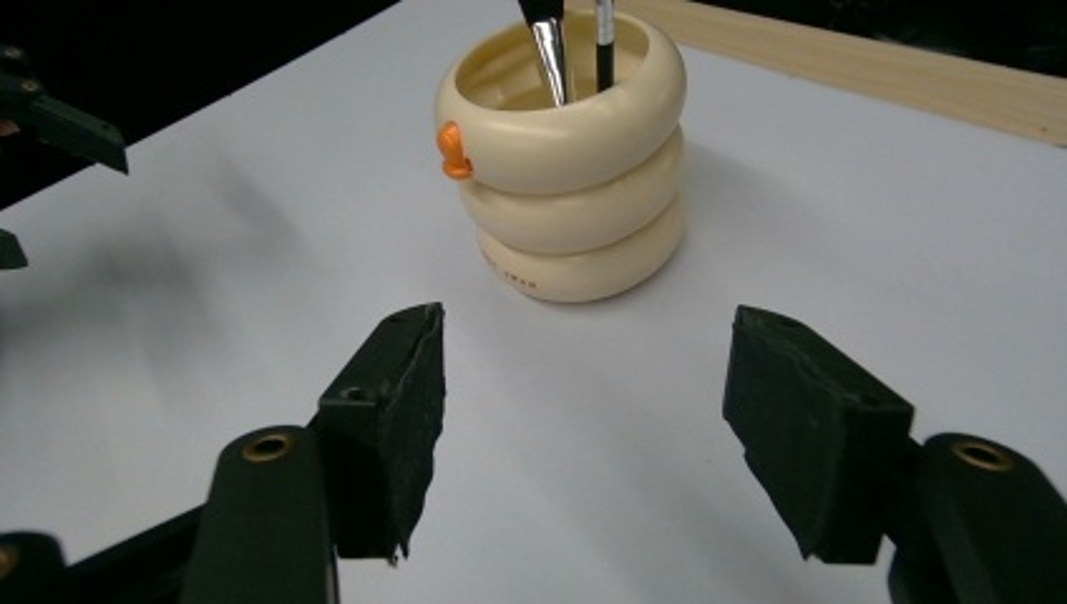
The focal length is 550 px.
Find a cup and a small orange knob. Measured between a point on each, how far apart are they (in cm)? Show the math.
Cup: at (564, 169), depth ≈ 19.8 cm
Small orange knob: at (456, 169), depth ≈ 21.2 cm
Gap across the image ≈ 4.1 cm
Depth gap = 21.2 - 19.8 = 1.4 cm
Total distance = √(gap across the image² + depth gap²) = √(4.1² + 1.4²) = 4.3 cm
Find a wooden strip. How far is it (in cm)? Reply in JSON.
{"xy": [997, 96], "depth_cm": 32.9}
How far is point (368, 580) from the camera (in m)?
0.20
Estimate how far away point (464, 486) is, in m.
0.22
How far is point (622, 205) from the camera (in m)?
0.21
